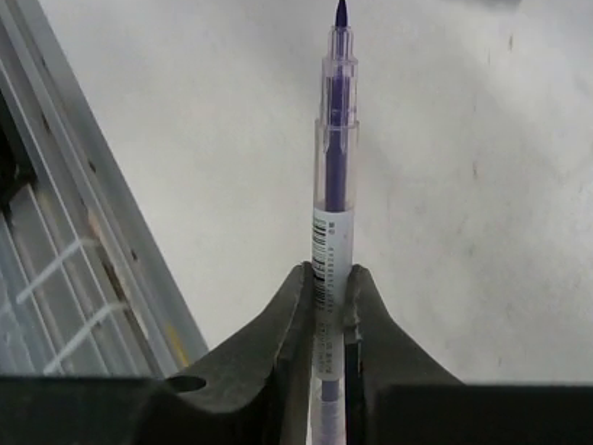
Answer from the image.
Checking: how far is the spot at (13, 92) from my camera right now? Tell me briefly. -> Maybe 39.8 cm.
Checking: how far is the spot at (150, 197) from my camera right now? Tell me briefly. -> Maybe 32.2 cm.
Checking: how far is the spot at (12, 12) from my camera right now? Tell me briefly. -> Maybe 41.3 cm.
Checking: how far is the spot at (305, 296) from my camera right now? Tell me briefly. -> Maybe 12.9 cm.
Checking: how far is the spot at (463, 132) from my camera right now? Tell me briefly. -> Maybe 23.7 cm.
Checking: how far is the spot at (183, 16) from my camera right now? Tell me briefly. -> Maybe 33.0 cm.
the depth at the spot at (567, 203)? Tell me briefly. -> I'd say 21.2 cm.
